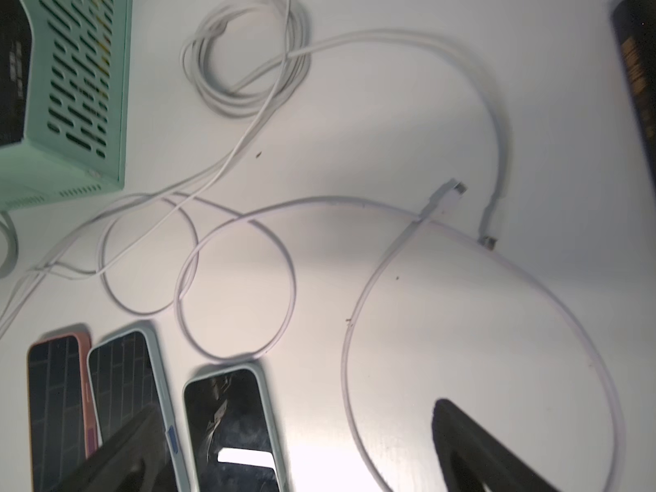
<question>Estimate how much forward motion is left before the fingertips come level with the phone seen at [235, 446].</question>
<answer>7.3 cm</answer>
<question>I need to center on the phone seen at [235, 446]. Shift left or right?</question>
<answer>left</answer>
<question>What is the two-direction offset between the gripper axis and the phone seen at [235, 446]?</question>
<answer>4.5 cm to the left, 14.5 cm down</answer>
